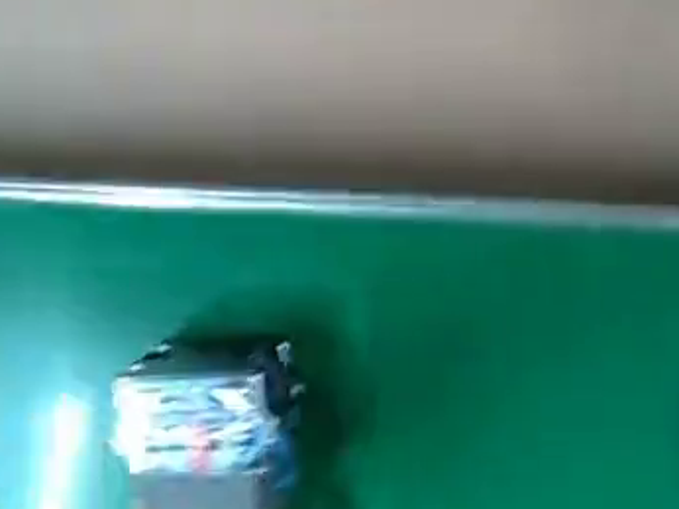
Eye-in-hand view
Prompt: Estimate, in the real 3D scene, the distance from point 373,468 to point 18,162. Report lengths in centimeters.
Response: approx. 15.8 centimeters

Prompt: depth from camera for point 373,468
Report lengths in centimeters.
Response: approx. 19.7 centimeters

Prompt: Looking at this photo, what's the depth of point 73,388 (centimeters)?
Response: approx. 20.2 centimeters

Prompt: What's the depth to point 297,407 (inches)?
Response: approx. 7.6 inches

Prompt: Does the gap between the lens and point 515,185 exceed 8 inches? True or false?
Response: true

